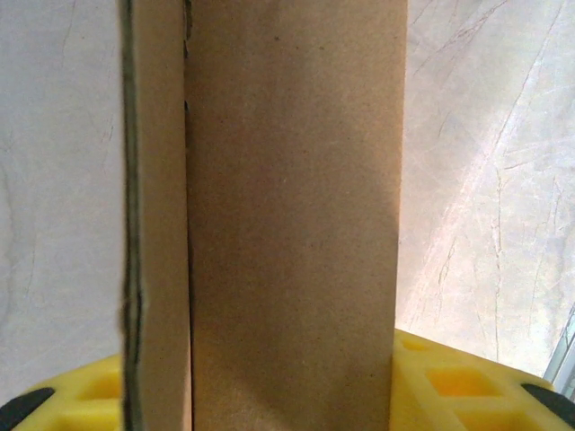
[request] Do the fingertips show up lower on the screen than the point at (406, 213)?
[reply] yes
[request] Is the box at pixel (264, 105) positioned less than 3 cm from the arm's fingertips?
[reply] no
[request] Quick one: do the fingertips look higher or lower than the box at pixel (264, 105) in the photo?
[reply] lower
